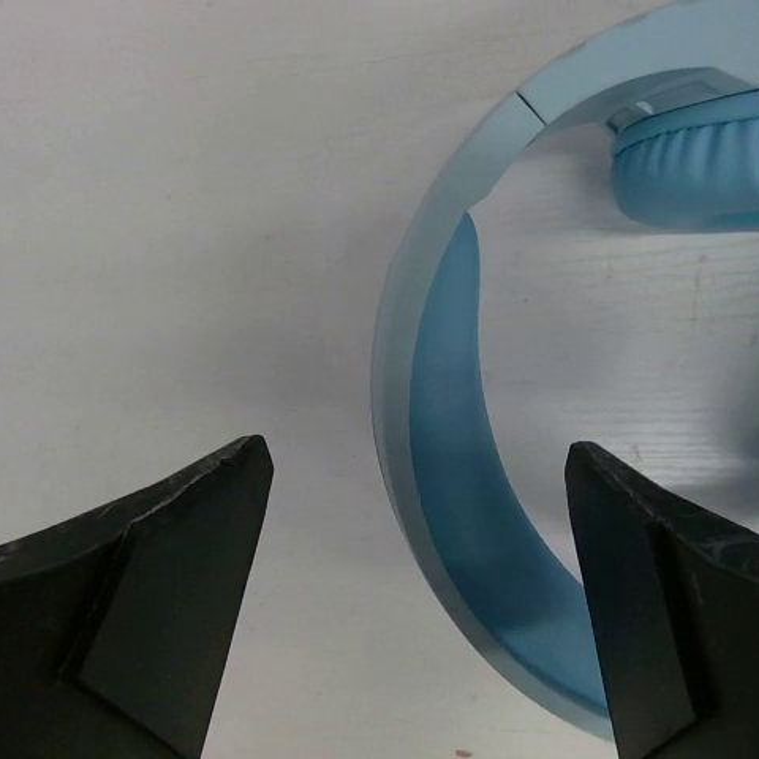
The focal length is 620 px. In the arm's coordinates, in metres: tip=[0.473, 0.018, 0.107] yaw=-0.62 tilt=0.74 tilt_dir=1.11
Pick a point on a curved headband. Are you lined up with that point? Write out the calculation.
Curved headband: at (426, 364)
Going straight down, the gripper lands at: (415, 455)
Error right in the image ≈ 0.004 m
Error up in the image ≈ 0.022 m
Image right, in the arm's axes = (cos(yaw), sin(yaw)) = (cos(-0.62), sin(-0.62)) = (0.814, -0.581)
Image up, in the arm's axes = (-sin(yaw), cos(yaw)) = (0.581, 0.814)
Move = error right × image right + error up × image up = 0.004 × (0.814, -0.581) + 0.022 × (0.581, 0.814) = (0.016, 0.016) m
Goal = tip + move = (0.473, 0.018) + (0.016, 0.016) = (0.489, 0.034) m
Distance to move = √(0.016² + 0.016²) = 0.023 m
Lined up (within 0.02 m)? 0.023 ≥ 0.02, so no
